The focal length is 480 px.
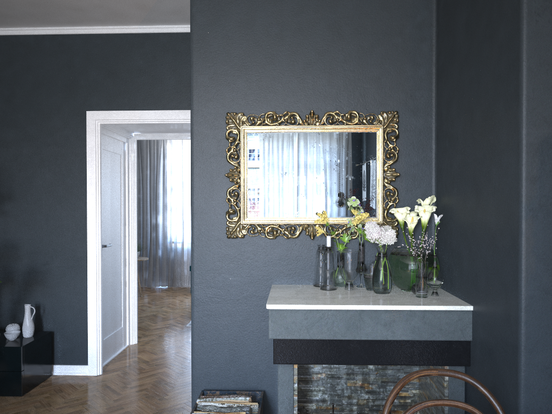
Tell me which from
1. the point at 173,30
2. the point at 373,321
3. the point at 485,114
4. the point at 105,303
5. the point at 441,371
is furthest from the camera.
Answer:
the point at 105,303

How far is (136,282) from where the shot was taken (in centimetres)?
509

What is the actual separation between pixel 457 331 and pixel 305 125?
143 centimetres

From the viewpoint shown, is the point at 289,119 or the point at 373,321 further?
the point at 289,119

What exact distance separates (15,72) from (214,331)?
296cm

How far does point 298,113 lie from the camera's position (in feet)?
9.61

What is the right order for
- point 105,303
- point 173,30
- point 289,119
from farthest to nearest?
point 105,303 → point 173,30 → point 289,119

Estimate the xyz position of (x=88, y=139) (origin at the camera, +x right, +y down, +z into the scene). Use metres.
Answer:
(-1.61, -0.64, 4.10)

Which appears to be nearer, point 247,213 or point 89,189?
point 247,213

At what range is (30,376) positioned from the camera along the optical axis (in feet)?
12.4

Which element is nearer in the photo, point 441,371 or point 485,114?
point 441,371

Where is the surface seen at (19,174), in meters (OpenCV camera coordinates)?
(-2.24, -0.35, 4.16)

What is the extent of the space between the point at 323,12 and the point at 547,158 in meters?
1.68

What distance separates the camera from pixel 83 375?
13.5ft

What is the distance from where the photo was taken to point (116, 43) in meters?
4.11

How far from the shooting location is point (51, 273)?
13.7 feet

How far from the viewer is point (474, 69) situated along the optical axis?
7.46ft

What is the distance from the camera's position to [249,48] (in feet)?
9.63

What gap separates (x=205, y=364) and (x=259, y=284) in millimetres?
602

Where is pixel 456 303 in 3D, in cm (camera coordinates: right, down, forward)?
(89, 44, 236)

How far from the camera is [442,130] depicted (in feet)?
9.06

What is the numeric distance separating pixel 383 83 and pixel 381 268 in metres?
1.13

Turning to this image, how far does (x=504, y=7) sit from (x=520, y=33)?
21 centimetres
